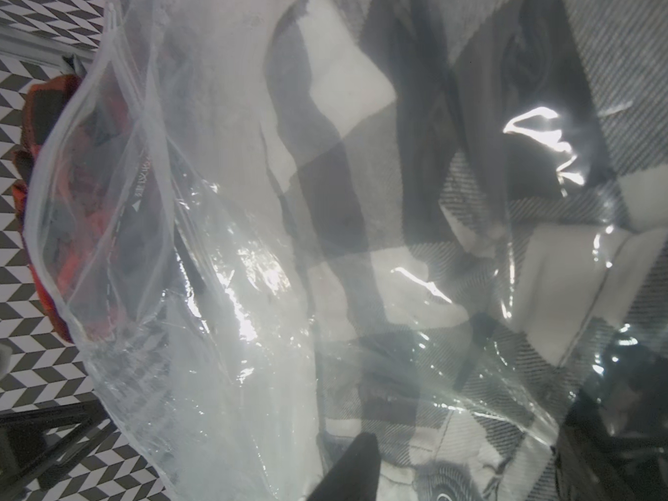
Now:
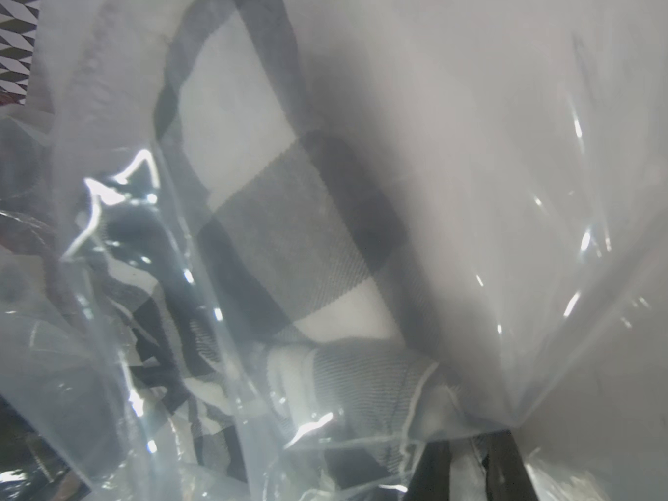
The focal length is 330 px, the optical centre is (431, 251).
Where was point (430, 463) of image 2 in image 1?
moved
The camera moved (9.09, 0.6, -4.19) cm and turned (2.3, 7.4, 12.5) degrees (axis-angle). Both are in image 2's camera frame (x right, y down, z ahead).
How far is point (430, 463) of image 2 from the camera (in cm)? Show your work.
Same point in image 1: it moved, so can't triangulate
Estimated depth ≈ 7.6 cm
